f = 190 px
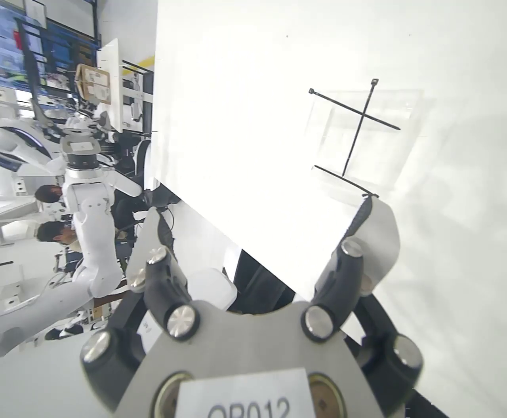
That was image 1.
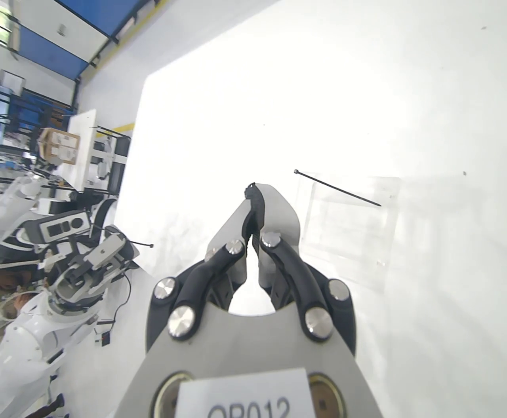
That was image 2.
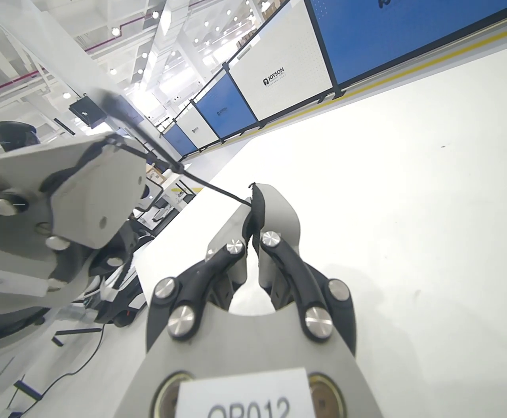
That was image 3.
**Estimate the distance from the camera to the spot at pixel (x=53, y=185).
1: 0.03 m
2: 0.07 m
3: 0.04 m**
2: 0.07 m

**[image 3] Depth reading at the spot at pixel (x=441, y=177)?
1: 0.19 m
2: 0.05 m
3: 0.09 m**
1: 0.19 m

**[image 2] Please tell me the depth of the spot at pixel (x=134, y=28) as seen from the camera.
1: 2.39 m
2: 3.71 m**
1: 2.39 m

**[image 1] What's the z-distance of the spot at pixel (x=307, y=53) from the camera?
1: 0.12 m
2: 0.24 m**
2: 0.24 m

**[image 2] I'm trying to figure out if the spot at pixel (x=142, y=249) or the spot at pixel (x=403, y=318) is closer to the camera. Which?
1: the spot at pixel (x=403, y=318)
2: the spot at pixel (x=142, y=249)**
1: the spot at pixel (x=403, y=318)

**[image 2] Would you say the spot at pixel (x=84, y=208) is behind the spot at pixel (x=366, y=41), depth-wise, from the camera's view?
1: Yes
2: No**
1: Yes

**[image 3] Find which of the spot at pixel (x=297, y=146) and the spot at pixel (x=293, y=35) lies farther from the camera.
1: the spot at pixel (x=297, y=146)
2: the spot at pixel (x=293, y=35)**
2: the spot at pixel (x=293, y=35)

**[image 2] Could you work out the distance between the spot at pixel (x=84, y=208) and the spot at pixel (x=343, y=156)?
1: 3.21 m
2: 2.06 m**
1: 3.21 m

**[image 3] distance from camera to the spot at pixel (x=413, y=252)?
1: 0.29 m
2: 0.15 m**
2: 0.15 m

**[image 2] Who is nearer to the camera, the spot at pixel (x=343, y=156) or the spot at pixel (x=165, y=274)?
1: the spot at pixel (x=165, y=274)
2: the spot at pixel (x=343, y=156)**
2: the spot at pixel (x=343, y=156)

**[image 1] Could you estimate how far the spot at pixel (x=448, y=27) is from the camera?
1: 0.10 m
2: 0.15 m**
2: 0.15 m

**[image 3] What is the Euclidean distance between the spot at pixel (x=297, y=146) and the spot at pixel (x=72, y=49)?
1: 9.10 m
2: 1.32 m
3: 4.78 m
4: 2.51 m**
3: 4.78 m

